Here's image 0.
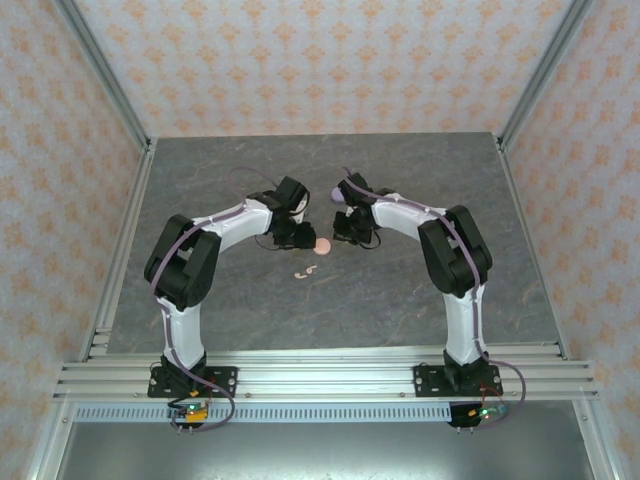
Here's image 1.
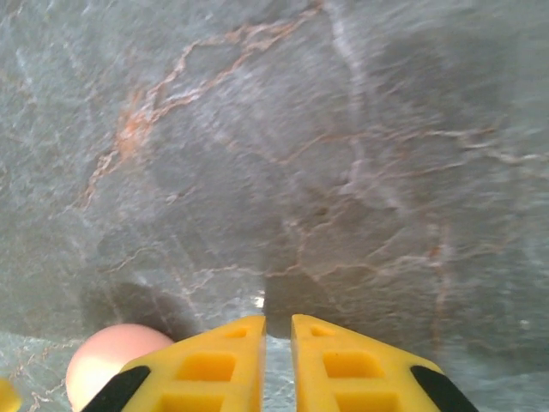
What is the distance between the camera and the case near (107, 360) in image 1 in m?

Roughly 0.102 meters

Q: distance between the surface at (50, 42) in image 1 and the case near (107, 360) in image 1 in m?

Roughly 0.096 meters

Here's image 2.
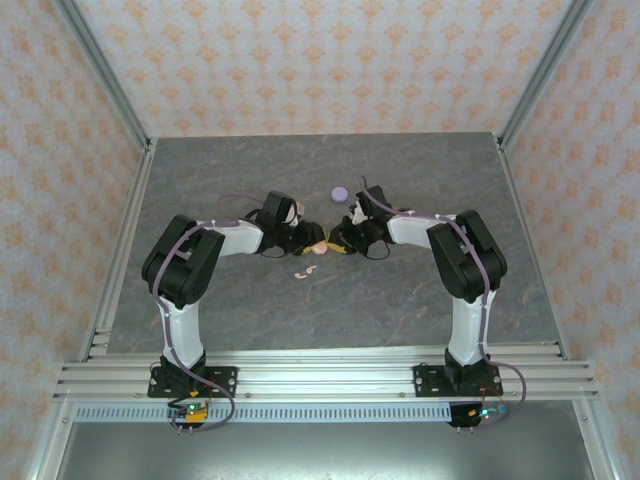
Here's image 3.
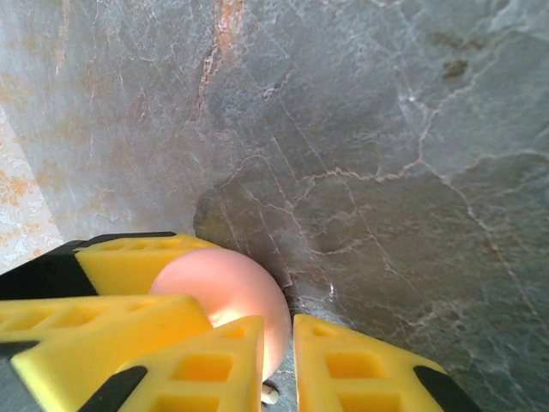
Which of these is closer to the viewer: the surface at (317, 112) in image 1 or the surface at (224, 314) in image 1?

The surface at (317, 112) in image 1

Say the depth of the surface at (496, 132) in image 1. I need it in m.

Roughly 0.063 meters

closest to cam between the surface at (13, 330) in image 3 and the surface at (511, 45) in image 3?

The surface at (511, 45) in image 3

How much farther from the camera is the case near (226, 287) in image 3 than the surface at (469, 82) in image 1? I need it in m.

0.037 meters

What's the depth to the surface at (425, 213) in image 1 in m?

Roughly 0.072 meters

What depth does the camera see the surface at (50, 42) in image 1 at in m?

Roughly 0.096 meters

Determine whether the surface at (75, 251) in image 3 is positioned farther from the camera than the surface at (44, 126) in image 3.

No

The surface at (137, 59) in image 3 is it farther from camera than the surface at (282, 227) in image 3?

Yes

